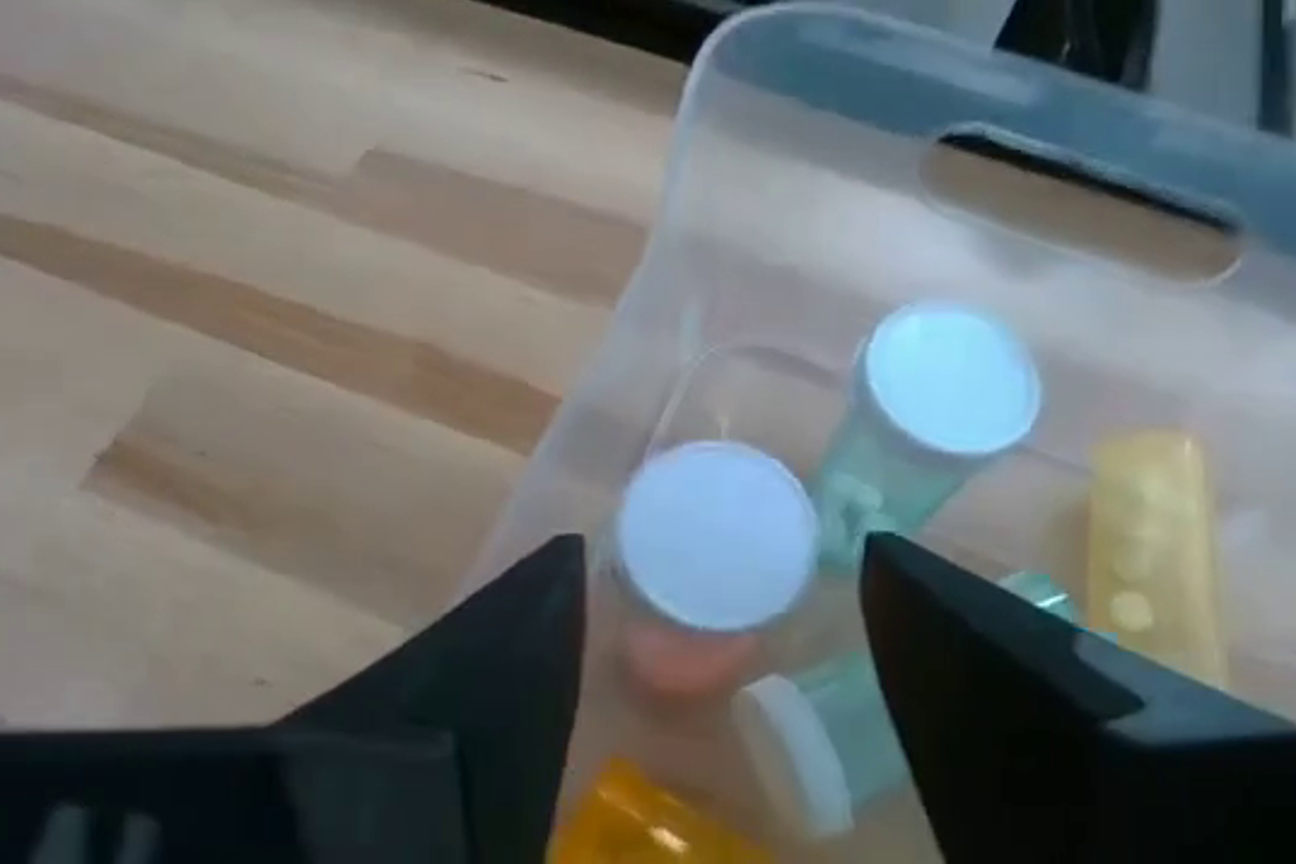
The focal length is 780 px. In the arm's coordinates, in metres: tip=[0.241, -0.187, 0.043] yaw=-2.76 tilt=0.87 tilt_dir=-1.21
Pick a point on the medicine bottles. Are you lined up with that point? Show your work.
Medicine bottles: at (952, 380)
Spot straight below the gripper: (740, 561)
Offset right in the picture ≈ 0.030 m
Offset up in the picture ≈ 0.024 m
Picture right, in the arm's axes = (cos(yaw), sin(yaw)) = (cos(-2.76), sin(-2.76)) = (-0.928, -0.372)
Picture up, in the arm's axes = (-sin(yaw), cos(yaw)) = (0.372, -0.928)
Move = offset right * picture right + offset up * picture up = 0.030 * (-0.928, -0.372) + 0.024 * (0.372, -0.928) = (-0.019, -0.033) m
New position = tip + move = (0.241, -0.187) + (-0.019, -0.033) = (0.222, -0.220) m
Length of the move = sqrt((-0.019)^2 + (-0.033)^2) = 0.038 m
Lined up (within 0.02 m)? 0.038 >= 0.02, so no
